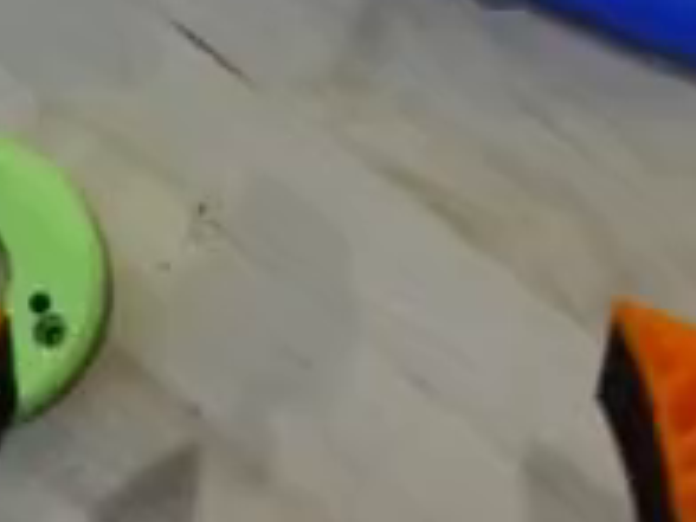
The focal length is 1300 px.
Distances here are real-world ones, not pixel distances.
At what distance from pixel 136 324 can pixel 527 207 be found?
0.399ft

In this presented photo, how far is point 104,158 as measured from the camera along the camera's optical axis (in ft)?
1.263

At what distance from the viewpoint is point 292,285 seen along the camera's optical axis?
38.1 centimetres

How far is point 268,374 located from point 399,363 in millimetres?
38

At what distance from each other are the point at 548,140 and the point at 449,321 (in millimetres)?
65

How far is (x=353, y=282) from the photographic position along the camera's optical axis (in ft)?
1.258

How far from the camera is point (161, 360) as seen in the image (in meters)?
0.373

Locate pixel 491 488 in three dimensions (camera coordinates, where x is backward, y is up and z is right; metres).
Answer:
(-0.374, -0.065, 0.041)

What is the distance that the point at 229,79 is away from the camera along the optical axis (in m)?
0.394

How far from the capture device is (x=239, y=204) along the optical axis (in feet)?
1.265

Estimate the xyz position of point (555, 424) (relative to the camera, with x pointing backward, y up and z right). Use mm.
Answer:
(-380, -47, 60)

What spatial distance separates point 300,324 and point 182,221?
46mm

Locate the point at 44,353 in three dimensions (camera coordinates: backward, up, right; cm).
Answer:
(-34.7, -2.5, -8.2)

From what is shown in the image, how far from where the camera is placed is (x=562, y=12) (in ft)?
1.344

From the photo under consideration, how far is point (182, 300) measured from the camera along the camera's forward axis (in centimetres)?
37.7

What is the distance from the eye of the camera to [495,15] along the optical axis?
407 millimetres
